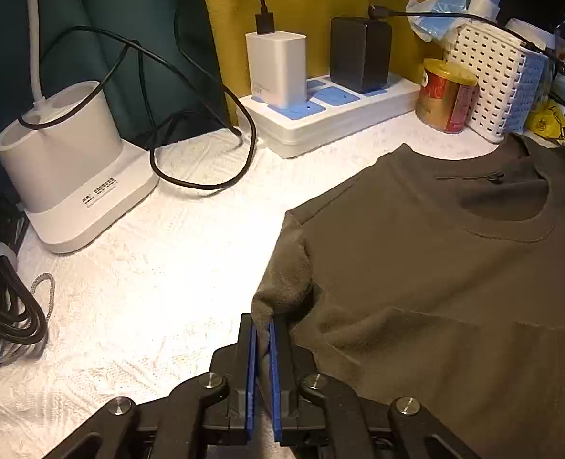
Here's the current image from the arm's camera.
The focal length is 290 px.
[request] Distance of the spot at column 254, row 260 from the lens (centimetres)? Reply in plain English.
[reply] The distance between the lens and the spot at column 254, row 260 is 15.2 centimetres.
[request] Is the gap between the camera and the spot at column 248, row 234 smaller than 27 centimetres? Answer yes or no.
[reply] Yes
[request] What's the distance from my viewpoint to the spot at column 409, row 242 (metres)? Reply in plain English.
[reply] The spot at column 409, row 242 appears at a camera distance of 0.152 metres.
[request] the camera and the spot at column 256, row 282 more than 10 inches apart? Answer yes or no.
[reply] No
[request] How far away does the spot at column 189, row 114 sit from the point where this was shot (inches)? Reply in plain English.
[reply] The spot at column 189, row 114 has a depth from the camera of 9.3 inches.
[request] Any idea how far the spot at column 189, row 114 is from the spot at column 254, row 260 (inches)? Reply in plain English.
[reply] Taking depth into account, the spot at column 189, row 114 and the spot at column 254, row 260 are 6.3 inches apart.
